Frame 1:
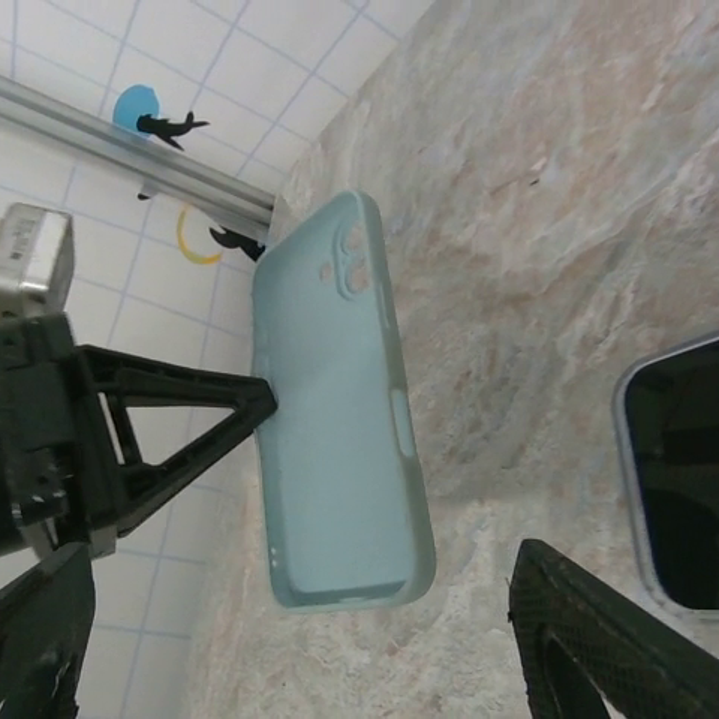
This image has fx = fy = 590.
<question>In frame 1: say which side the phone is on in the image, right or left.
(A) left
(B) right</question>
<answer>B</answer>
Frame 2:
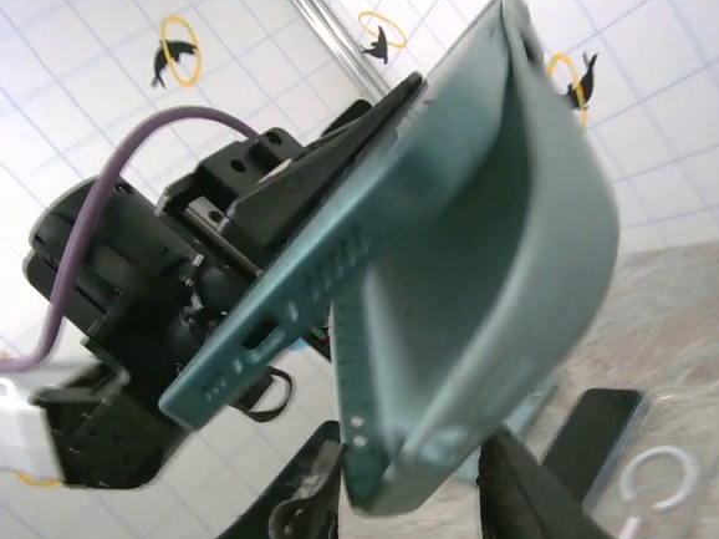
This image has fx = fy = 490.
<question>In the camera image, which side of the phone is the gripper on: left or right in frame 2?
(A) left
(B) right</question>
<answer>A</answer>
